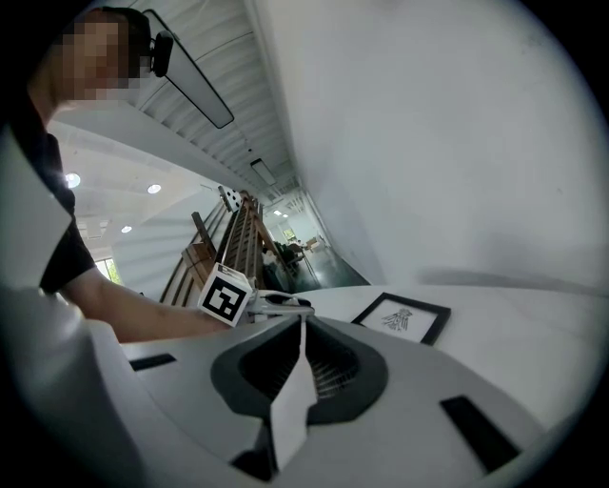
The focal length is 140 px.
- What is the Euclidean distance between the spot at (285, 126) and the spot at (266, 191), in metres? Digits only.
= 2.710
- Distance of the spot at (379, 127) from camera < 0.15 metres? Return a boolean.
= false
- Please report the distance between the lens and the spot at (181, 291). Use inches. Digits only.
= 75.3
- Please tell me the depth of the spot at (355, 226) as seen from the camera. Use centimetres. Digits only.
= 116.6
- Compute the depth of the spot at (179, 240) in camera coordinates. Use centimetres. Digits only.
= 237.1
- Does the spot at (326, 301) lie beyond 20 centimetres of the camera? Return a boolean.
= true
